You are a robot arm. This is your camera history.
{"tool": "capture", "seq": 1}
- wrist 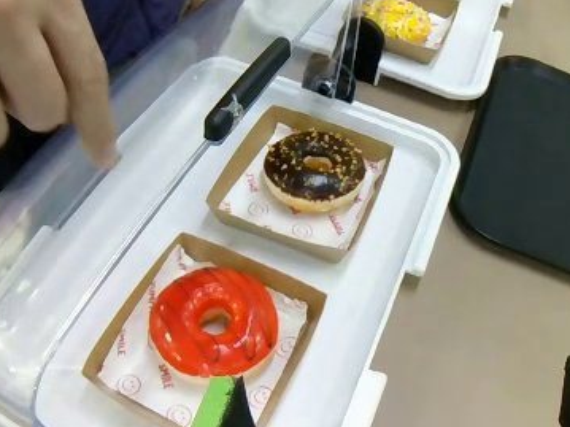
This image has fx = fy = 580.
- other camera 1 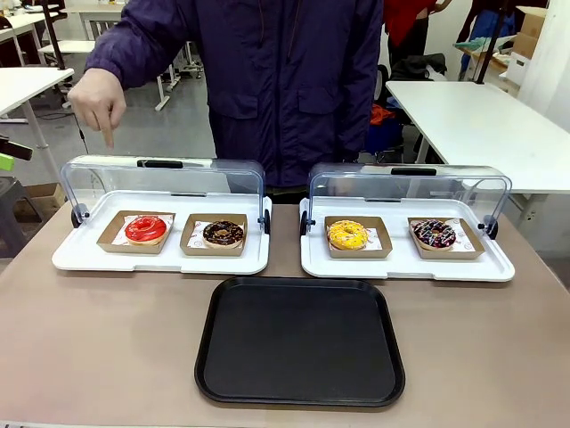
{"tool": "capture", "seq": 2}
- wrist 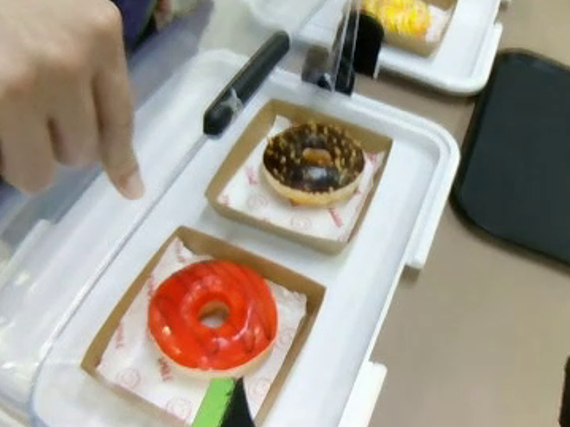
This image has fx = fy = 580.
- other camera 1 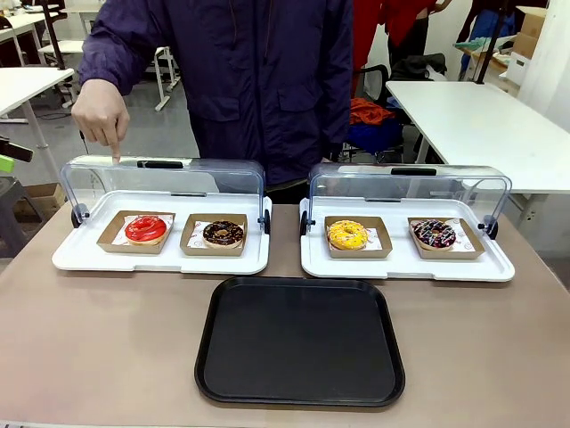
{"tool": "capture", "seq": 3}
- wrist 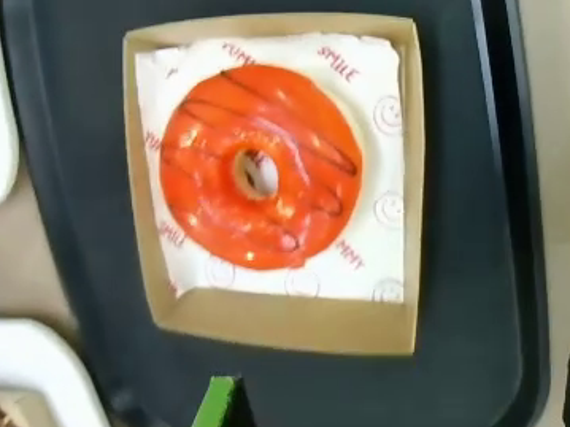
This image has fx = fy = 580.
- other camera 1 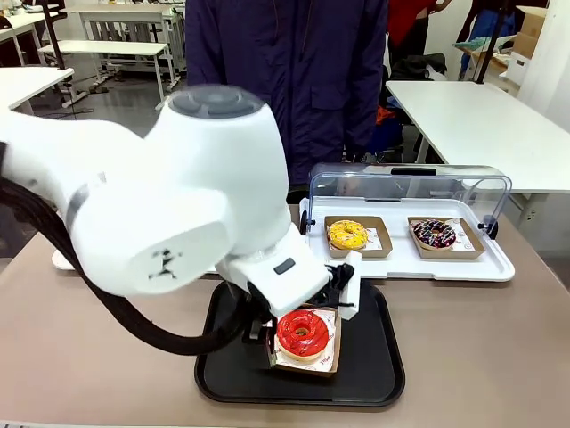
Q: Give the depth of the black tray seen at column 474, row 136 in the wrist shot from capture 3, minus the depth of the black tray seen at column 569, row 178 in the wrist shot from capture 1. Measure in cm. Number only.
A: -34.1
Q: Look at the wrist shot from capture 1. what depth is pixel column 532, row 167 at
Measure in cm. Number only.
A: 59.0
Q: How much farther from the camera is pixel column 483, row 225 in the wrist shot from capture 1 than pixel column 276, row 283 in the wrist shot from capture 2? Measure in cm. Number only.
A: 8.8
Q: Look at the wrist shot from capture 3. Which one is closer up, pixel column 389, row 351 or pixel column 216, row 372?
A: pixel column 389, row 351
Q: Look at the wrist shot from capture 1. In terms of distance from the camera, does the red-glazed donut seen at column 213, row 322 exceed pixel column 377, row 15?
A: No
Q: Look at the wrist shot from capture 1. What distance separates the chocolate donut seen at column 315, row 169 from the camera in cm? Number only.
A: 52.0
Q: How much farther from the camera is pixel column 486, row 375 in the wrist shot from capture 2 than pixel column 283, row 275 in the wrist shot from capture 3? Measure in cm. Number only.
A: 14.8
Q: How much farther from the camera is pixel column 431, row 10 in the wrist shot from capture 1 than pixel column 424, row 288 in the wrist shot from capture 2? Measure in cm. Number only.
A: 29.9
